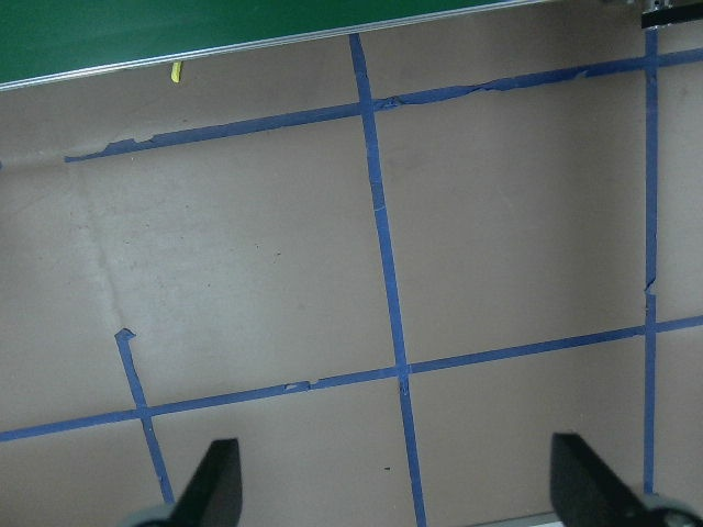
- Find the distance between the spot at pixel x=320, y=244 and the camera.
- 0.450m
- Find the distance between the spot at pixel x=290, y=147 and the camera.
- 0.426m
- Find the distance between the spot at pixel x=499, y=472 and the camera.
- 0.524m
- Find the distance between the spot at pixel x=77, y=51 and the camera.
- 0.330m
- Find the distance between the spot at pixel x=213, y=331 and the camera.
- 0.466m
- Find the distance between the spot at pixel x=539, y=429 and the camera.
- 0.514m
